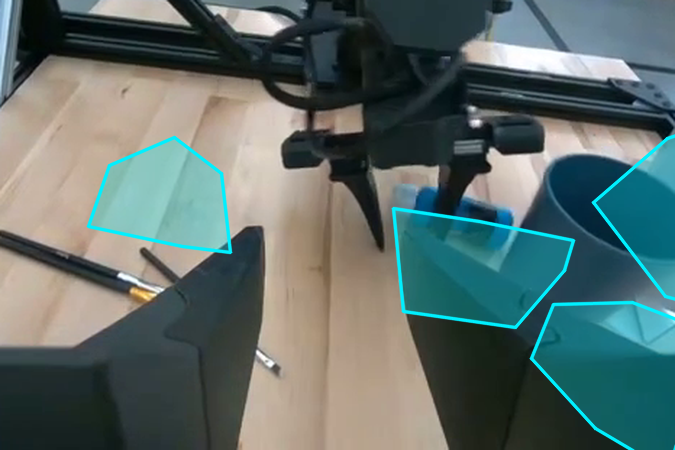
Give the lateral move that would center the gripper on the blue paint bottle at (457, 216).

Right 11.8 centimetres.

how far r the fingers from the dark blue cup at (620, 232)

25.7 centimetres.

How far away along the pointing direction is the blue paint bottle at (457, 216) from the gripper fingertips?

25.0 centimetres.

